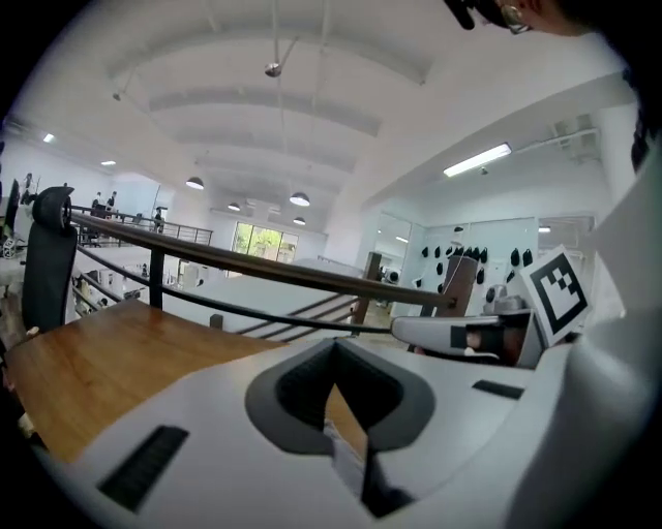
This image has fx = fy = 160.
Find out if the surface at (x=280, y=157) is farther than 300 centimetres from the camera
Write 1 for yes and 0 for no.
1
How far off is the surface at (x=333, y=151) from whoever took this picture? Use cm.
345.1 centimetres
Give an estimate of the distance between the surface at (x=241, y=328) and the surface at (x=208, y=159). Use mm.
5371 millimetres
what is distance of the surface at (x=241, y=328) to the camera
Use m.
2.060 metres
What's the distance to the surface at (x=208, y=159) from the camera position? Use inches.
146.1 inches
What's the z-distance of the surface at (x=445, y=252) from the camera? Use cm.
316.2 centimetres
